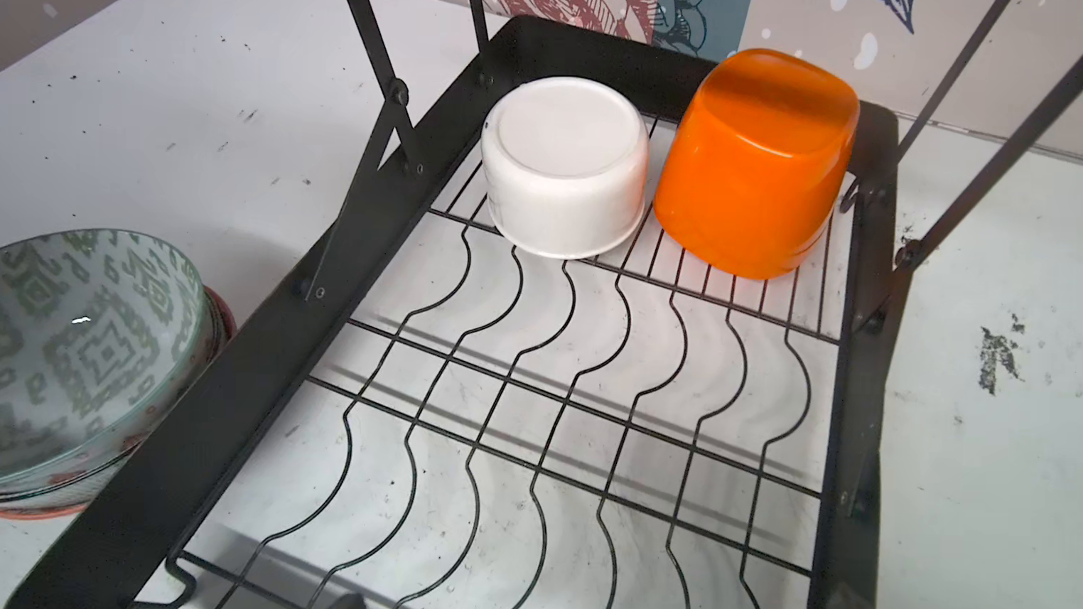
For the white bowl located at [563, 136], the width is 9.3 cm.
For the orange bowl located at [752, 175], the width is 9.5 cm.
